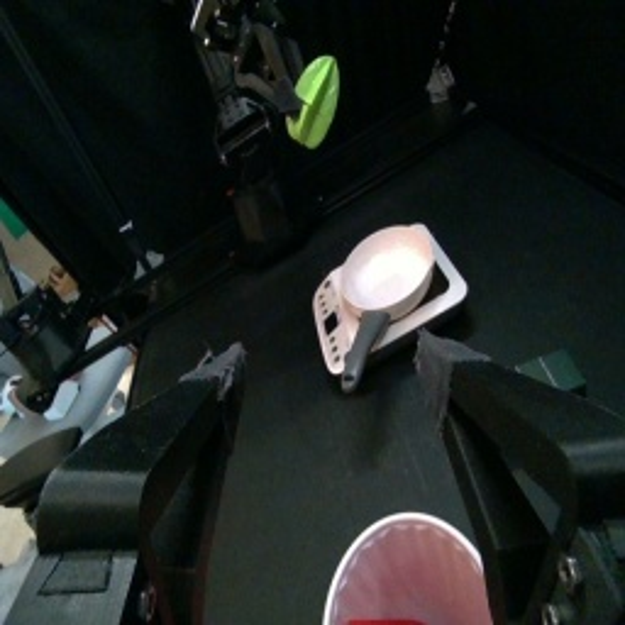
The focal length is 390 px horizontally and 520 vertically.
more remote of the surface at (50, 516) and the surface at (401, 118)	The surface at (401, 118)
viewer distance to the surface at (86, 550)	7.0 centimeters
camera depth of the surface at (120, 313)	83.4 centimeters
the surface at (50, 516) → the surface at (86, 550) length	0.8 centimeters
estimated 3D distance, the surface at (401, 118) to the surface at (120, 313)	68.0 centimeters
